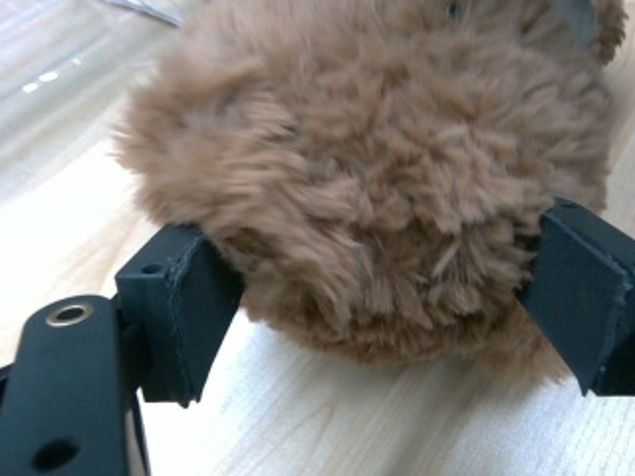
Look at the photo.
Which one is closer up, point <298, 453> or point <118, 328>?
Point <118, 328>.
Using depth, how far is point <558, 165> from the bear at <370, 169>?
Around 4.4 centimeters.
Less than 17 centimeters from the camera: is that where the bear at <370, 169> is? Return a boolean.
True
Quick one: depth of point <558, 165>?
Around 9.4 centimeters.
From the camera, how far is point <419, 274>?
Around 9.4 centimeters.
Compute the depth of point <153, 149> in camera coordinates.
Around 10.2 centimeters.
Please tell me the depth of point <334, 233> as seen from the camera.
Around 9.2 centimeters.
